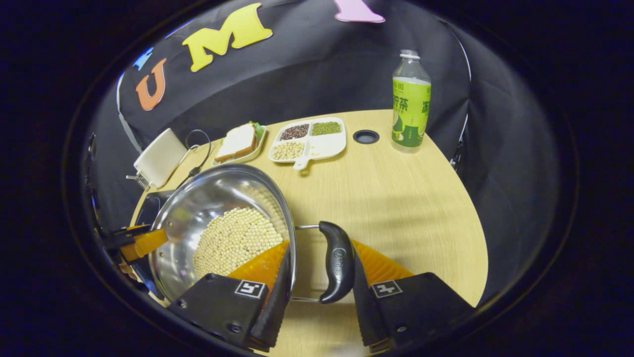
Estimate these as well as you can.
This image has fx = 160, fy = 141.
Length of the straight line joining point column 366, row 208 and point column 215, row 172 (inches)? No need to be exact. Digits only.
9
Point column 366, row 208 or point column 184, row 172: which one is nearer the camera?
point column 366, row 208
Which is more close to camera, point column 316, row 244 or point column 351, row 160?
point column 316, row 244
How far back from the lens is point column 396, row 212 (inches)? No need to be exact. Digits only.
7
